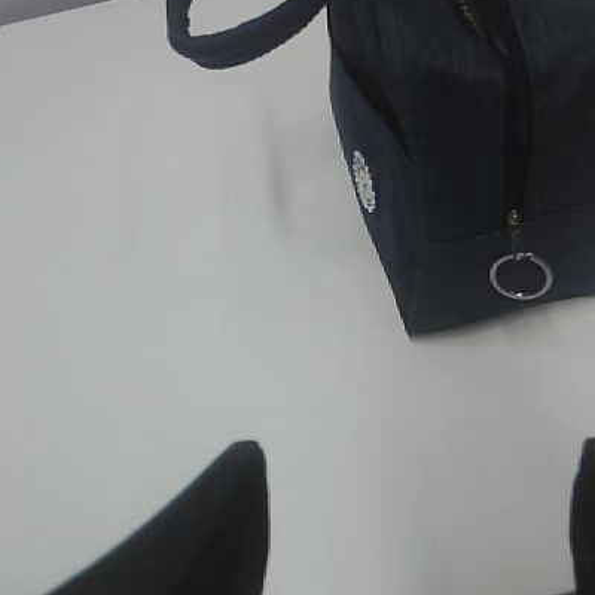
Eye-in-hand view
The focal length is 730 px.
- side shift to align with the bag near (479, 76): 3 cm to the right
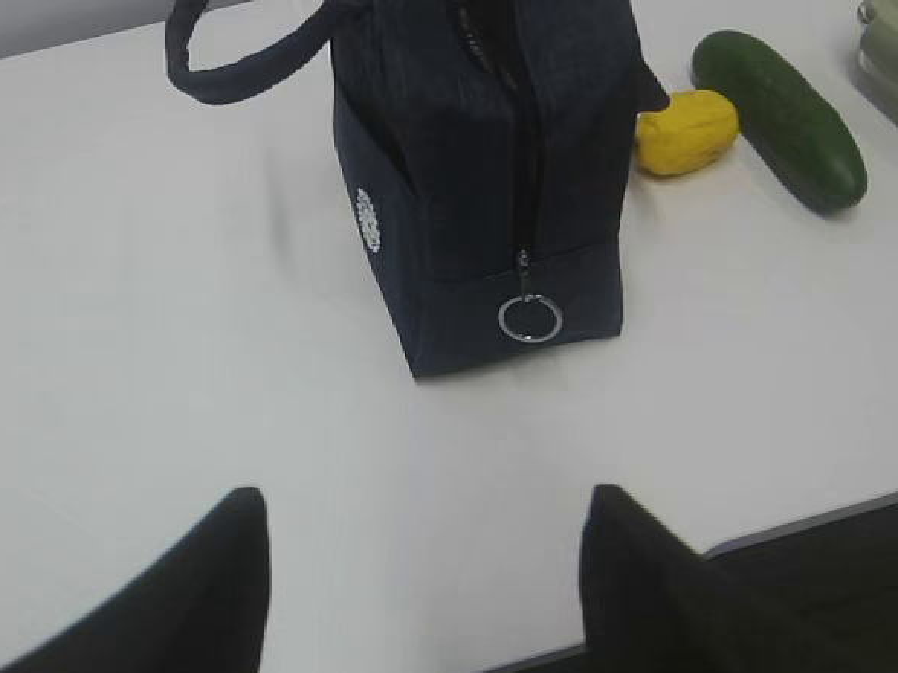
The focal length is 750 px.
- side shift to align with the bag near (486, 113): 3 cm to the right
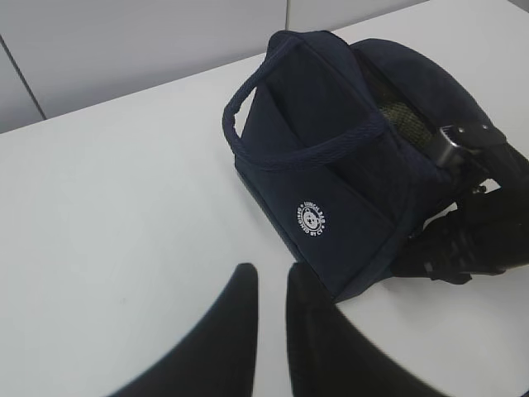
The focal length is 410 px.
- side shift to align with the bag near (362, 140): 6 cm to the right
